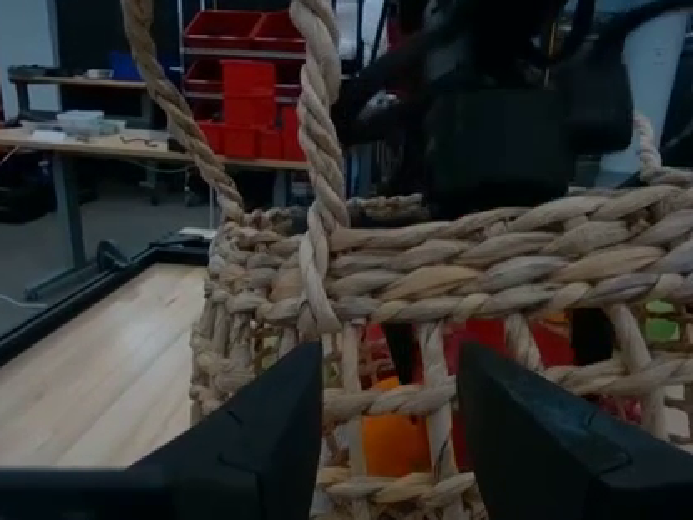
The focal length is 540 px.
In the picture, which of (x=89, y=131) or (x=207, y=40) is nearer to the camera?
(x=89, y=131)

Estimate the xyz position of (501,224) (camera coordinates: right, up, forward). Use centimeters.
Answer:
(4.6, 1.0, 16.0)

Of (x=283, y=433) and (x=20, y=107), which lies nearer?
(x=283, y=433)

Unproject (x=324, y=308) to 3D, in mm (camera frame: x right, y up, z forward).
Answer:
(-6, -14, 155)

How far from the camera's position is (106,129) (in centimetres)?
261.9

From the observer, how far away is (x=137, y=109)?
366.0 cm

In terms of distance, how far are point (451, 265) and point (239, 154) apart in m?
2.03

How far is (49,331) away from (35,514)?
0.61m

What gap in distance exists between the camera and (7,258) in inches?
126.35

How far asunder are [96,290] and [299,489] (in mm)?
640

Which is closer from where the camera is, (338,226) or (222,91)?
(338,226)

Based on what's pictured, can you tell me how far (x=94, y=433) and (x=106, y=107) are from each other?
12.306 ft

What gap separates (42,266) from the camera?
3.11 metres

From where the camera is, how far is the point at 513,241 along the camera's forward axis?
152mm

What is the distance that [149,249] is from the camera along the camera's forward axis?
2.583 feet

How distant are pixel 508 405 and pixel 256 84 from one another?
2.06 meters

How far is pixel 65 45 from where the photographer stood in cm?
382.9

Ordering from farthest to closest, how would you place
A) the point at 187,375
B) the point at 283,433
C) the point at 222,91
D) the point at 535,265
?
the point at 222,91
the point at 187,375
the point at 535,265
the point at 283,433

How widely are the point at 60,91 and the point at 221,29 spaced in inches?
46.42

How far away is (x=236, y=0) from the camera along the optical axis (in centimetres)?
357.0

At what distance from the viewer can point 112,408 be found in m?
0.44

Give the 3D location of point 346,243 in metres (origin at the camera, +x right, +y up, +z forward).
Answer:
(0.000, 0.005, 0.167)

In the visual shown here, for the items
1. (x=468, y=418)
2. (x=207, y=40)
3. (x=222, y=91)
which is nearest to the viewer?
(x=468, y=418)
